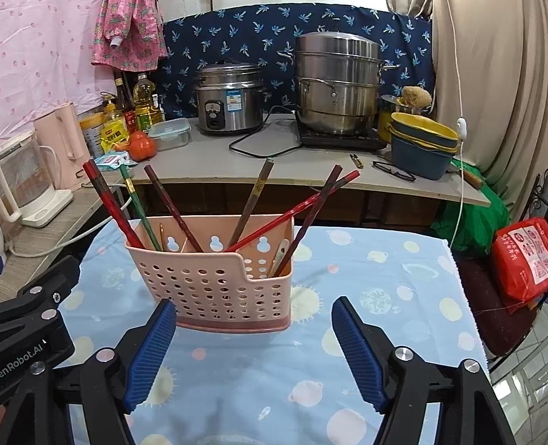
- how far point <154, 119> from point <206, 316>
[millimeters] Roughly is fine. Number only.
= 893
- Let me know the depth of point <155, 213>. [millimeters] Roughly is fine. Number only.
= 852
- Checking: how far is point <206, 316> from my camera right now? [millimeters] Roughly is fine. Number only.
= 310
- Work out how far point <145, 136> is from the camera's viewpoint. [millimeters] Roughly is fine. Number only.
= 794
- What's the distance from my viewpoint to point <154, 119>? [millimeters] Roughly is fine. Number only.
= 900
